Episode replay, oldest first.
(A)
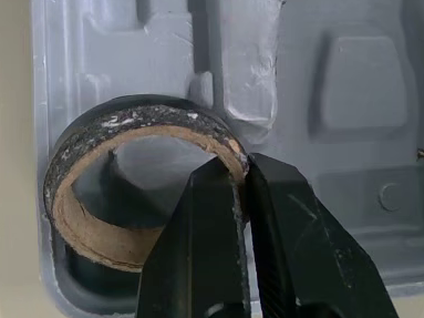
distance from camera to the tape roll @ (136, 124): 3 in.
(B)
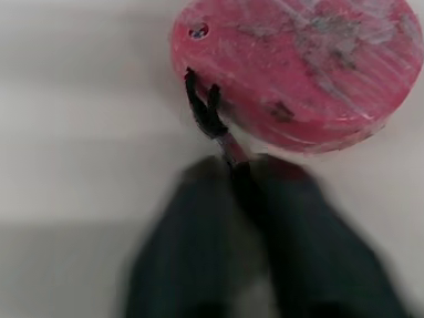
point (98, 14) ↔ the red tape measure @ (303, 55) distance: 2 in.
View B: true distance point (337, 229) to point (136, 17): 3 in.
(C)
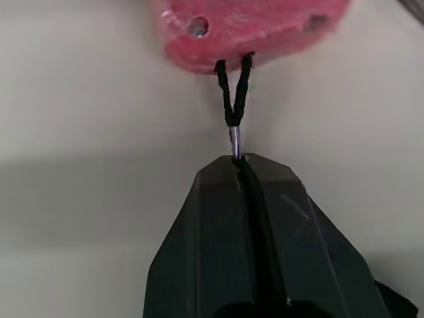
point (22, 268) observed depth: 4 in.
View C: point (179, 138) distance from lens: 4 in.
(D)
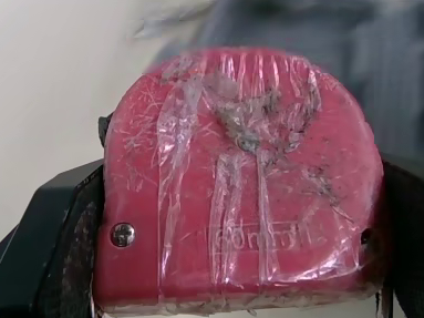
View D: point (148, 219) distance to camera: 3 in.
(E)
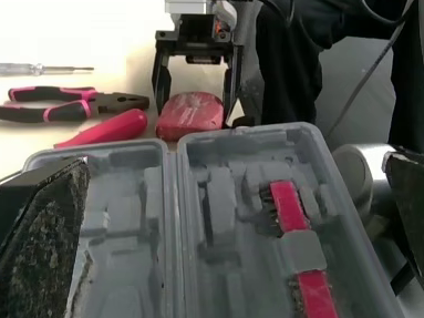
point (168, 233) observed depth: 12 in.
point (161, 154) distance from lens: 14 in.
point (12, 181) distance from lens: 3 in.
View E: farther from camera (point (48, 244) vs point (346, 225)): Point (346, 225).
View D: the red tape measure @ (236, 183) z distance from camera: 3 in.
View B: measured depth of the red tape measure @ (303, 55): 4 in.
